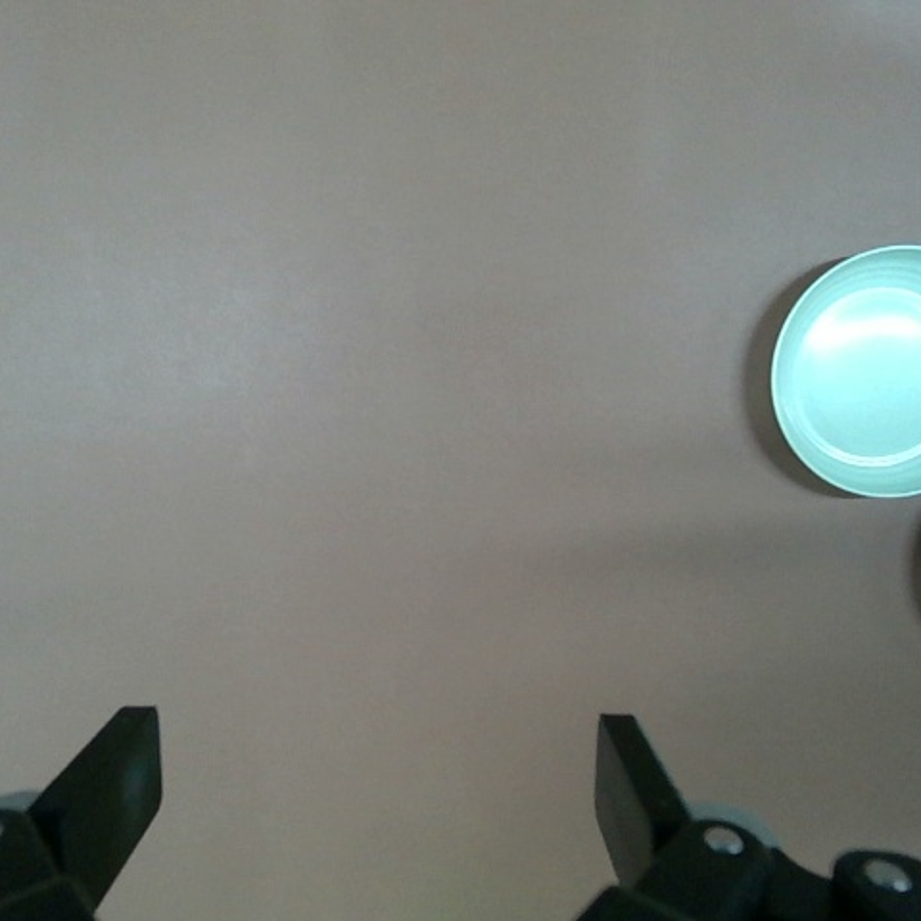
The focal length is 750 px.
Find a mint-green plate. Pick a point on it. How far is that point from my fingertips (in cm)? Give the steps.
Where the fingertips would meet: at (379, 750), depth ≈ 16.4 cm
Mint-green plate: at (900, 359), depth ≈ 59.9 cm
Forward = object depth − fingertip depth = 59.9 − 16.4 = 43.5 cm
Right of the fingertips ≈ 39.6 cm
Down from the fingertips ≈ -15.1 cm
Distance = √(forward² + right² + down²) = √(43.5² + 39.6² + (-15.1)²) = 60.7 cm
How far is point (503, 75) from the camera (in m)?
0.585
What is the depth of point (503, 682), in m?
0.646
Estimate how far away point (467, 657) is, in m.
0.644
